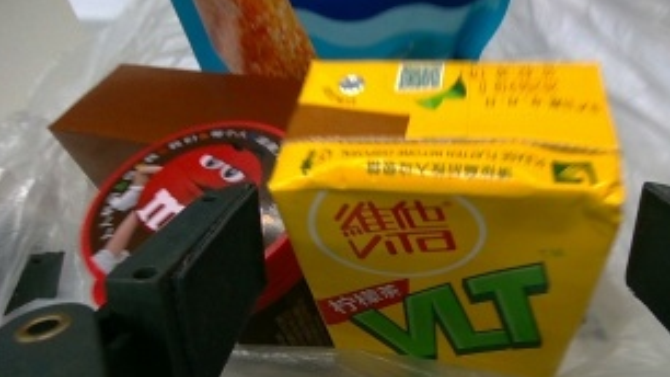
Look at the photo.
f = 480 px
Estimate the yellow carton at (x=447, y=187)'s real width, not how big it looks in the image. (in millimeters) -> About 63 millimeters.
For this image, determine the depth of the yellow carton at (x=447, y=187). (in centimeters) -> About 8.4 centimeters.
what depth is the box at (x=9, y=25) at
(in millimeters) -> About 260 millimeters.
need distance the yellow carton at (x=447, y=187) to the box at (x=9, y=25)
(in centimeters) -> About 29.9 centimeters.
